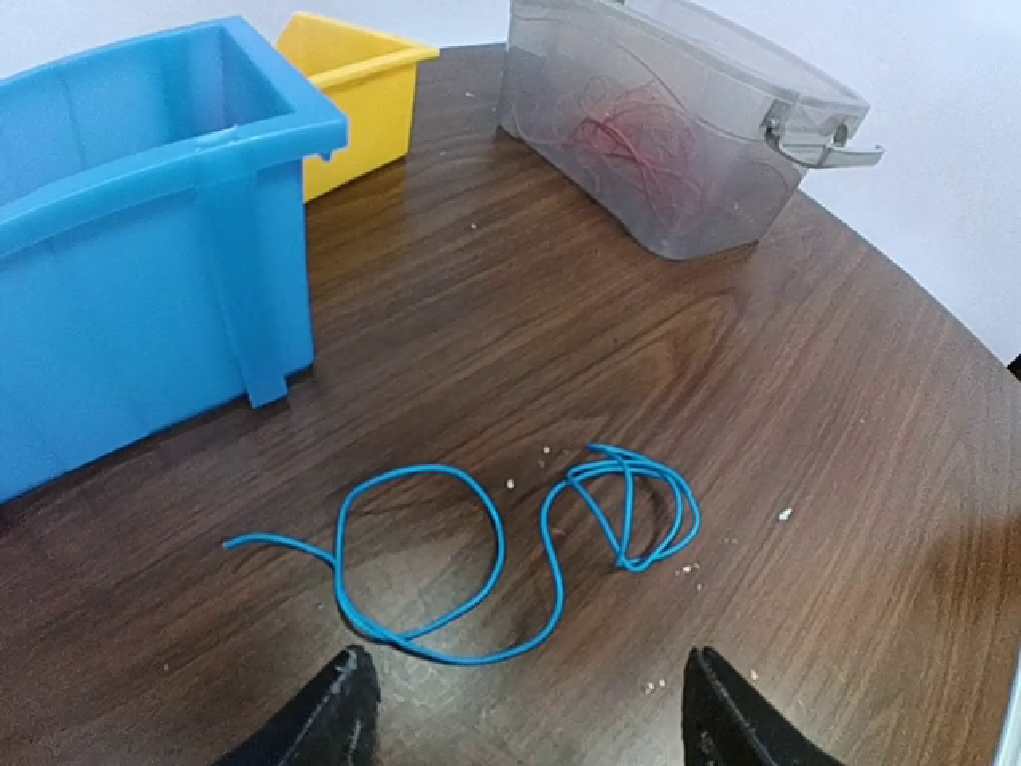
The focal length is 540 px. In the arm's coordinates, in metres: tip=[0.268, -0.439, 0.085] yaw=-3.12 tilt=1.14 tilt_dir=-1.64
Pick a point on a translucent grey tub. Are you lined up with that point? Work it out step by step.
Translucent grey tub: pixel (689, 123)
Where the gripper would land, going straight down: (481, 716)
Offset right in the picture ~ 0.078 m
Offset up in the picture ~ 0.249 m
Picture right, in the arm's axes = (cos(yaw), sin(yaw)) = (cos(-3.12), sin(-3.12)) = (-1.000, -0.022)
Picture up, in the arm's axes = (-sin(yaw), cos(yaw)) = (0.022, -1.000)
Move = offset right * picture right + offset up * picture up = 0.078 * (-1.000, -0.022) + 0.249 * (0.022, -1.000) = (-0.073, -0.251) m
New position = tip + move = (0.268, -0.439) + (-0.073, -0.251) = (0.195, -0.690) m
Distance to move = sqrt((-0.073)**2 + (-0.251)**2) = 0.261 m
Lined up (within 0.02 m)? 0.261 >= 0.02, so no
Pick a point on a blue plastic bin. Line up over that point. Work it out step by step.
Blue plastic bin: pixel (153, 275)
Where the gripper would land, going straight down: (481, 716)
Offset right in the picture ~ -0.115 m
Offset up in the picture ~ 0.091 m
Picture right, in the arm's axes = (cos(yaw), sin(yaw)) = (cos(-3.12), sin(-3.12)) = (-1.000, -0.022)
Picture up, in the arm's axes = (-sin(yaw), cos(yaw)) = (0.022, -1.000)
Move = offset right * picture right + offset up * picture up = -0.115 * (-1.000, -0.022) + 0.091 * (0.022, -1.000) = (0.117, -0.088) m
New position = tip + move = (0.268, -0.439) + (0.117, -0.088) = (0.385, -0.527) m
Distance to move = sqrt(0.117**2 + (-0.088)**2) = 0.146 m
Already lined up (within 0.02 m)? 0.146 >= 0.02, so no
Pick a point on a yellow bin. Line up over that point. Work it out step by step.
Yellow bin: pixel (362, 67)
Where the gripper would land, going straight down: (481, 716)
Offset right in the picture ~ -0.095 m
Offset up in the picture ~ 0.267 m
Picture right, in the arm's axes = (cos(yaw), sin(yaw)) = (cos(-3.12), sin(-3.12)) = (-1.000, -0.022)
Picture up, in the arm's axes = (-sin(yaw), cos(yaw)) = (0.022, -1.000)
Move = offset right * picture right + offset up * picture up = -0.095 * (-1.000, -0.022) + 0.267 * (0.022, -1.000) = (0.101, -0.265) m
New position = tip + move = (0.268, -0.439) + (0.101, -0.265) = (0.369, -0.704) m
Distance to move = sqrt(0.101**2 + (-0.265)**2) = 0.284 m
Already lined up (within 0.02 m)? 0.284 >= 0.02, so no
